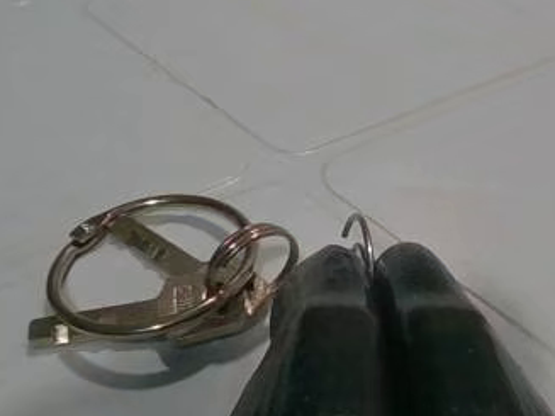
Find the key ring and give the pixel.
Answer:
(156, 282)

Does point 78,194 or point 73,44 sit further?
point 73,44

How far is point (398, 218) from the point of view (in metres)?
0.140

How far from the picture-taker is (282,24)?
199mm

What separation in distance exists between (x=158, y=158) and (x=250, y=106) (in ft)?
0.094

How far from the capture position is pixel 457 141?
159 mm

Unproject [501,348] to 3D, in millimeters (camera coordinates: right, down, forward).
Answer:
(24, 15, 71)

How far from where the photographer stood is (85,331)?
11.5 cm

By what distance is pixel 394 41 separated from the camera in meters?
0.193

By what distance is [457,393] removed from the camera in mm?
63

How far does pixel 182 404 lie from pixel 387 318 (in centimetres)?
4.4

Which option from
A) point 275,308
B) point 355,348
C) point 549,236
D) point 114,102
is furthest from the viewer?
point 114,102

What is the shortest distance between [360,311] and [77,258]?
71 millimetres

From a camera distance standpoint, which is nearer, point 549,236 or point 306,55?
point 549,236

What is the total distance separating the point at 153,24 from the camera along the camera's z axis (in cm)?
19.8

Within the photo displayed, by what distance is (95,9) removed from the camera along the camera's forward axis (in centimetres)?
20.4

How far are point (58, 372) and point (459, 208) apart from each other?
8.4 centimetres

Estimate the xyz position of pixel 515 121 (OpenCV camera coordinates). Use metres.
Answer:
(0.058, -0.021, 0.165)
